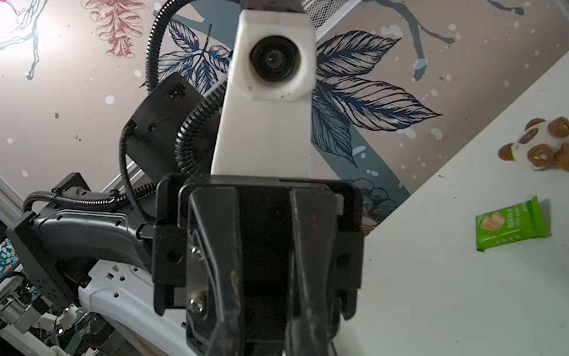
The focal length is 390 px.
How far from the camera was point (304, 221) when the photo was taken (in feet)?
0.52

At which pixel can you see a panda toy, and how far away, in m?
[548,148], 0.527 m

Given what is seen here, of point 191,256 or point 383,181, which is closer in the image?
point 191,256

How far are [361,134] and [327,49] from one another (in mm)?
168

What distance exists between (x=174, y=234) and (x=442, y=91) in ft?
2.29

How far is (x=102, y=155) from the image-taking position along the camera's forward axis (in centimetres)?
70.4

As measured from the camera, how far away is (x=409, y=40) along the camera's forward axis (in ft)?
2.37

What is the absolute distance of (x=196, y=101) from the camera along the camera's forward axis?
0.26 meters

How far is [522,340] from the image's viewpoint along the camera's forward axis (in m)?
0.43

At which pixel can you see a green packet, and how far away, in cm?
(509, 223), 51.1 cm

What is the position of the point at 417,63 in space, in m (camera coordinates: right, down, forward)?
(0.254, -0.208, 0.737)

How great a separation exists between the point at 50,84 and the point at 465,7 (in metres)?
0.78

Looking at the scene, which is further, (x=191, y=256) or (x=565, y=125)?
(x=565, y=125)

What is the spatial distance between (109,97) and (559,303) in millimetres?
691

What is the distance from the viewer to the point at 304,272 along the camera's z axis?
135 millimetres

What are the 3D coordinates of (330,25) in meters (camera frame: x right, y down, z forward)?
(0.077, -0.241, 0.626)

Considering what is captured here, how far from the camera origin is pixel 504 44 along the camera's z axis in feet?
2.45

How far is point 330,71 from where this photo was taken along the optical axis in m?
0.72

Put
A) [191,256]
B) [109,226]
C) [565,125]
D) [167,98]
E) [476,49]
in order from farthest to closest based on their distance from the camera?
1. [476,49]
2. [565,125]
3. [109,226]
4. [167,98]
5. [191,256]
